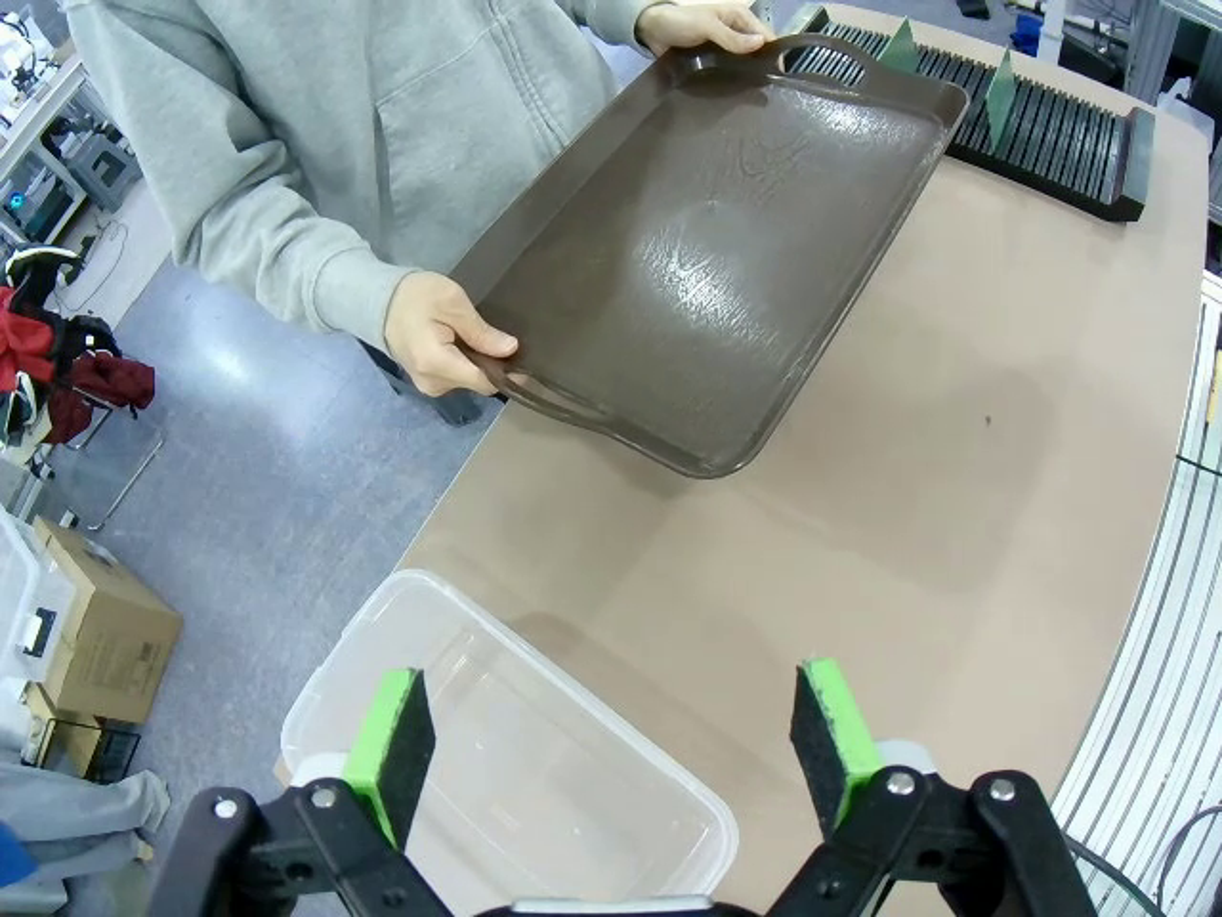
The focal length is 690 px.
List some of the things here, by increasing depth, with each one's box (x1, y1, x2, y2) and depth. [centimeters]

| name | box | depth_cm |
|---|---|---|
| clear plastic container | [281, 571, 737, 915] | 52.5 |
| black slotted rack | [787, 10, 1153, 222] | 57.9 |
| clear plastic container | [0, 510, 74, 682] | 132.9 |
| cardboard box | [23, 682, 101, 778] | 145.2 |
| cardboard box | [34, 520, 181, 724] | 151.2 |

